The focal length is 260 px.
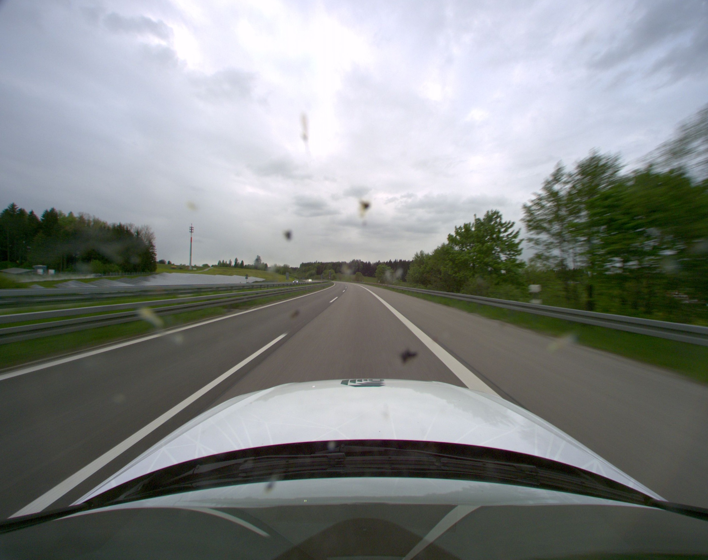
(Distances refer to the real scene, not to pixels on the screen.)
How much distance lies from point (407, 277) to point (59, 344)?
45.7m

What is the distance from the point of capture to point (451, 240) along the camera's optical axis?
110 ft

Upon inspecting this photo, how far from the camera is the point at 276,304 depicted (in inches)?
707

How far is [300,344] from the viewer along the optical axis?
632 cm

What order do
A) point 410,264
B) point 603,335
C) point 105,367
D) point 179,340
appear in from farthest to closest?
1. point 410,264
2. point 179,340
3. point 603,335
4. point 105,367

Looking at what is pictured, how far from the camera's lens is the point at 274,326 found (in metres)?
9.22

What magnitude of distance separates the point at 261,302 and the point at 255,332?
1008 cm

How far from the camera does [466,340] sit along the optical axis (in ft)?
21.6

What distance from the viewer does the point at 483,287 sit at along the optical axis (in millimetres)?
25143

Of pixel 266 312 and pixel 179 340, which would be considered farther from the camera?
pixel 266 312

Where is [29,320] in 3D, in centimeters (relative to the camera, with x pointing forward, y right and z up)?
(590, -733, -91)

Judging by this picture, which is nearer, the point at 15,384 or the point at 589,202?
the point at 15,384

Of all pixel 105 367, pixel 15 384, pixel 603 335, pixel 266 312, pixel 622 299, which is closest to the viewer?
pixel 15 384

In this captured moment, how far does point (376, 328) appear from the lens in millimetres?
8298

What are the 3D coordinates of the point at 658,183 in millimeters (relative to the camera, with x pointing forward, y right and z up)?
(9560, 10798, 3370)

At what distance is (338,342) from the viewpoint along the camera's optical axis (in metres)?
6.52

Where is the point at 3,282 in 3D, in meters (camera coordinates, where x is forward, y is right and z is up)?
(24.25, -32.56, -0.36)

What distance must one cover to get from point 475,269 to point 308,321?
3162cm

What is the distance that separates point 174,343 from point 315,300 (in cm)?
1486

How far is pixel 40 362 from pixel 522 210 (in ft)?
76.6

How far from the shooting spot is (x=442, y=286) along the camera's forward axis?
34217 millimetres

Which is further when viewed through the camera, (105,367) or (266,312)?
(266,312)

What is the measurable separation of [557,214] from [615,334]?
14.7 meters
